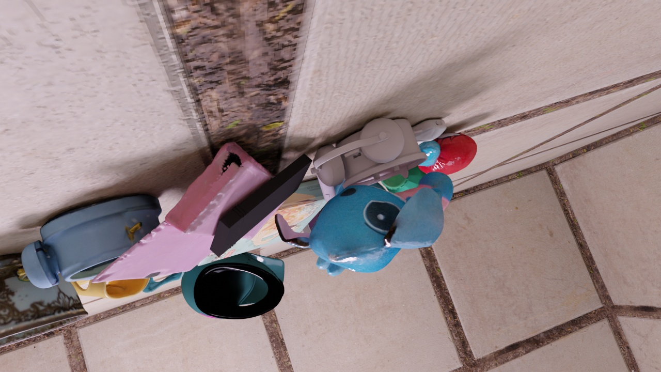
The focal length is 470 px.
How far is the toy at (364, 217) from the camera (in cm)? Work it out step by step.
Opposite edges: (288, 243), (450, 179)
Physical size ≈ 20.9 cm
Size in pixels = √((450 - 288)² + (243 - 179)²) = 174 px
Distance from the camera = focal length · physical size / size in pixels = 470 · 20.9 / 174 = 56.5 cm
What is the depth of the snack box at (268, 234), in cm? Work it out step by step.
Opposite edges: (200, 265), (311, 180)
Physical size ≈ 22.0 cm
Size in pixels = √((311 - 200)² + (265 - 180)²) = 140 px
Distance from the camera = focal length · physical size / size in pixels = 470 · 22.0 / 140 = 73.9 cm
